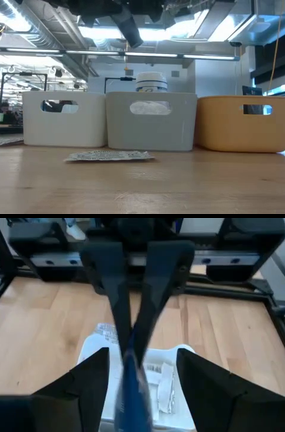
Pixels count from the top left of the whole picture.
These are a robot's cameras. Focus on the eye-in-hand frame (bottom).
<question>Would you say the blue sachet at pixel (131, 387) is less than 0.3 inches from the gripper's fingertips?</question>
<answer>no</answer>
